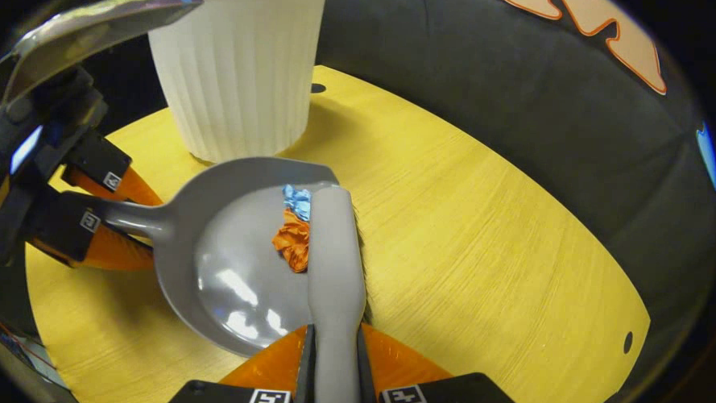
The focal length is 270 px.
> Estimate, in the real 3D scene, the distance from pixel (453, 321) to pixel (363, 388). Use cm.
17.7 centimeters
> Measure how much further back pixel (454, 52) is relative to pixel (219, 355). Use cm.
21.3 centimeters
> Am I right that pixel (453, 321) is closer to the camera than pixel (176, 162), or not? Answer yes or no.
yes
> is the camera less than 20 centimeters away from pixel (363, 388)
Answer yes or no.
yes
